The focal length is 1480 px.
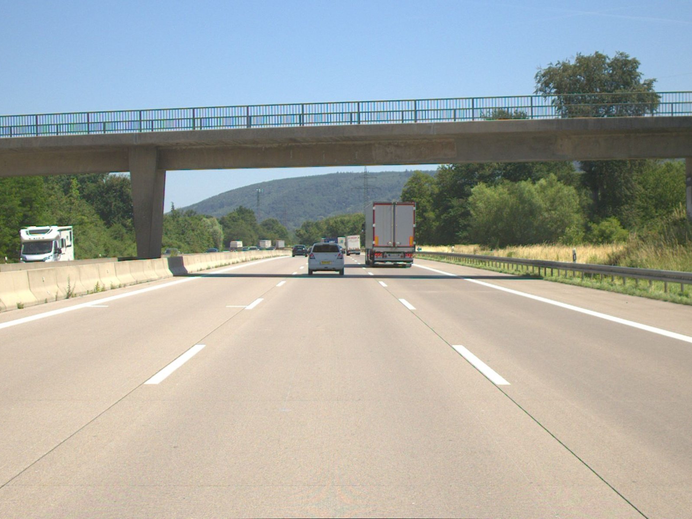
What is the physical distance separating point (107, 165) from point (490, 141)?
17.7 m

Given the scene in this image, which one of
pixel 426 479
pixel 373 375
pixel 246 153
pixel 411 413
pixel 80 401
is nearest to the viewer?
pixel 426 479

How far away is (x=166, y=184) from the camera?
66782 mm

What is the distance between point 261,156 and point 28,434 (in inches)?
2171

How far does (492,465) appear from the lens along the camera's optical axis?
1019 cm

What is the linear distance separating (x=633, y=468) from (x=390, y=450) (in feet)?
5.91

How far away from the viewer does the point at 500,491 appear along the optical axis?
30.0 feet

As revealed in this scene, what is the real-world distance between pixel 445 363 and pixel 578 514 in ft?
33.1

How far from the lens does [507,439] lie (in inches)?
453

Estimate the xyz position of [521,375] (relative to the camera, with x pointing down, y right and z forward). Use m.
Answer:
(1.32, 2.01, 16.98)

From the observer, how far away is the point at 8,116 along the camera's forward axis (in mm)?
67448

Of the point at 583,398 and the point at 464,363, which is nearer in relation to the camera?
the point at 583,398

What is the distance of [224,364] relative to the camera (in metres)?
18.1

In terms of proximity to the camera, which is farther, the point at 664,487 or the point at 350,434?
the point at 350,434

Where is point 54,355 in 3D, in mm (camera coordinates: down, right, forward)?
(1252, -3823, 19415)

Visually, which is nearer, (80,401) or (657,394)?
(80,401)

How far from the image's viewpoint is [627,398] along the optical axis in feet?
47.6

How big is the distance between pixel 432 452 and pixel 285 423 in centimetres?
211

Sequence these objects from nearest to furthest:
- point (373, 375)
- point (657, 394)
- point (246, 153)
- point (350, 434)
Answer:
1. point (350, 434)
2. point (657, 394)
3. point (373, 375)
4. point (246, 153)

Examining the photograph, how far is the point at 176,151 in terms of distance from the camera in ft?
221

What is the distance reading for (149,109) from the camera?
6563 centimetres

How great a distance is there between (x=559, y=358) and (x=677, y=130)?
146 ft

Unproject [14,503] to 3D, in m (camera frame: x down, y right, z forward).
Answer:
(1.41, -1.94, 8.66)
